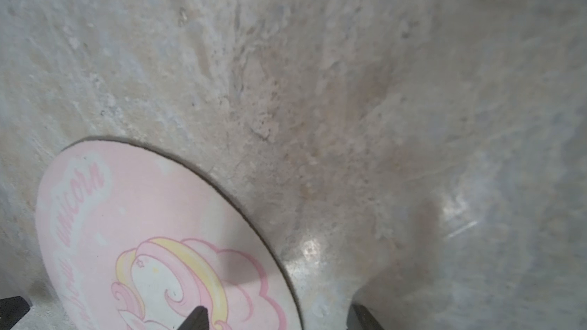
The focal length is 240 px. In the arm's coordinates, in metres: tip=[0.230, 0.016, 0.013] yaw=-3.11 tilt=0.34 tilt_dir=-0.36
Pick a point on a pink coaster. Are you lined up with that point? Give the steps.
Pink coaster: pixel (151, 248)
Where the gripper would land: (283, 305)
Offset right in the picture ≈ -0.068 m
Offset up in the picture ≈ 0.011 m
Picture right, in the arm's axes = (cos(yaw), sin(yaw)) = (cos(-3.11), sin(-3.11)) = (-1.000, -0.032)
Picture up, in the arm's axes = (-sin(yaw), cos(yaw)) = (0.032, -1.000)
Move = offset right × picture right + offset up × picture up = -0.068 × (-1.000, -0.032) + 0.011 × (0.032, -1.000) = (0.068, -0.009) m
New position = tip + move = (0.230, 0.016) + (0.068, -0.009) = (0.298, 0.007) m
Length of the move = √(0.068² + (-0.009)²) = 0.069 m
Lined up (within 0.02 m)? 0.069 ≥ 0.02, so no
